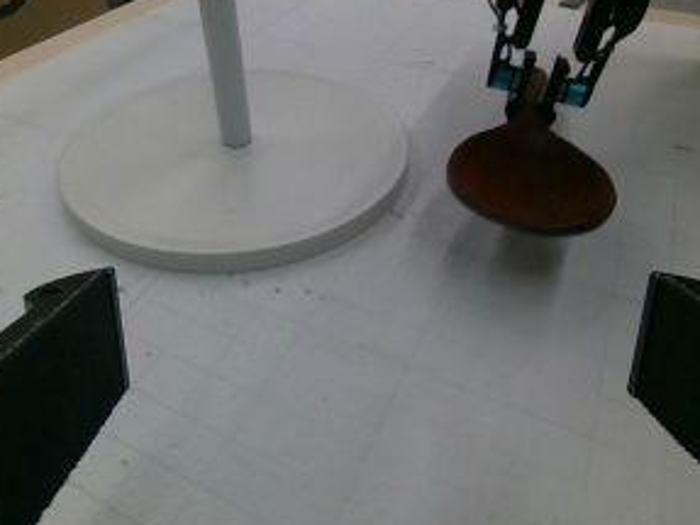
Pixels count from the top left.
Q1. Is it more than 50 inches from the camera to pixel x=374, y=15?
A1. no

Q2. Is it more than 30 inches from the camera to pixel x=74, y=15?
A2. yes

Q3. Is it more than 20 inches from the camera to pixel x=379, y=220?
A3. no

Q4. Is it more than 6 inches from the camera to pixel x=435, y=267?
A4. yes

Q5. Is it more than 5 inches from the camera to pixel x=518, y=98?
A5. yes

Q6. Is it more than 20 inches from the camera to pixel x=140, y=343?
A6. no

